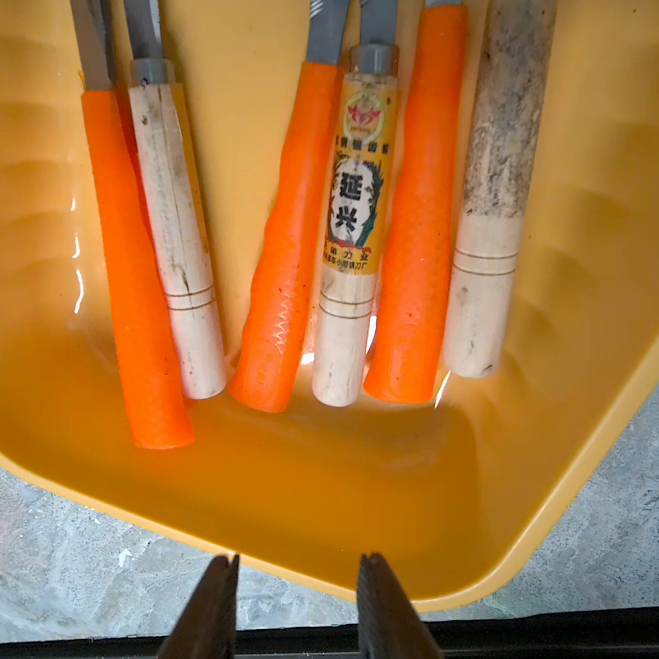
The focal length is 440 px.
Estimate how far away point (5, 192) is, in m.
0.181
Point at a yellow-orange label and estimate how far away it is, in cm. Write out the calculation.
Position in the image: (370, 92)
Edges: (334, 171), (389, 177)
Apparent span = √((389 - 334)² + (177 - 171)²) = 55 px
Actual span ≈ 2.0 cm
Depth = focal length · actual span / apparent span = 440 · 2.0 / 55 = 16.0 cm
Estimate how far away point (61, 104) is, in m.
0.188
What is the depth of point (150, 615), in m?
0.356
